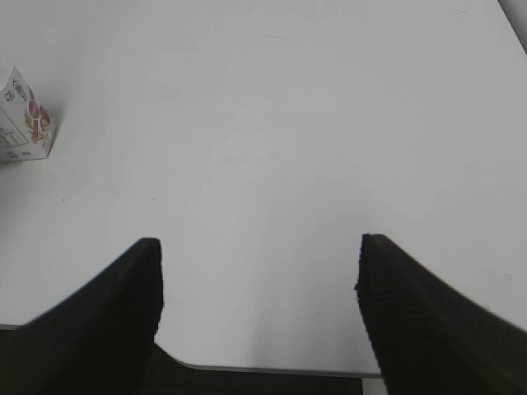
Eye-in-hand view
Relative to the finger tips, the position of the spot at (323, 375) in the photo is lower.
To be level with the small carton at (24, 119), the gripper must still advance 28.6 cm.
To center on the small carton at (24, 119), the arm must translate left.
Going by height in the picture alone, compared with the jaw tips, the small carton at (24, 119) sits higher.
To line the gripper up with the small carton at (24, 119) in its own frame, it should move 22.1 cm left and 3.3 cm down.
